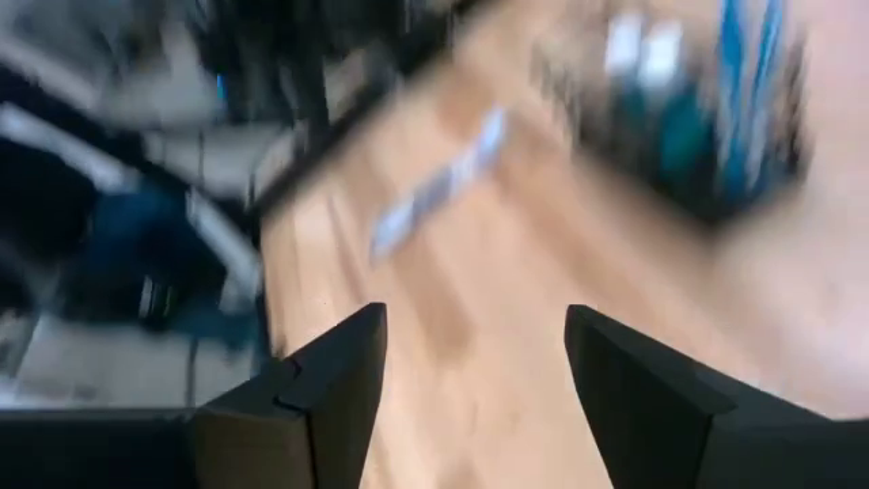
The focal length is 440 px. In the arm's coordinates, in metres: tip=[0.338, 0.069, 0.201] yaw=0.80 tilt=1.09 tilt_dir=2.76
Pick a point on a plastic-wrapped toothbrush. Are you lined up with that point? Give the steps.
Plastic-wrapped toothbrush: at (402, 218)
Spot straight below the gripper: (673, 449)
Gap right in the image ≈ -0.204 m
Gap up in the image ≈ 0.253 m
Image right, in the arm's axes = (cos(yaw), sin(yaw)) = (cos(0.80), sin(0.80)) = (0.697, 0.717)
Image up, in the arm's axes = (-sin(yaw), cos(yaw)) = (-0.717, 0.697)
Move = gap right × image right + gap up × image up = -0.204 × (0.697, 0.717) + 0.253 × (-0.717, 0.697) = (-0.324, 0.030) m
Target = tip + move = (0.338, 0.069) + (-0.324, 0.030) = (0.014, 0.099) m
Length of the move = √((-0.324)² + 0.030²) = 0.325 m
Lined up (within 0.02 m)? 0.325 ≥ 0.02, so no
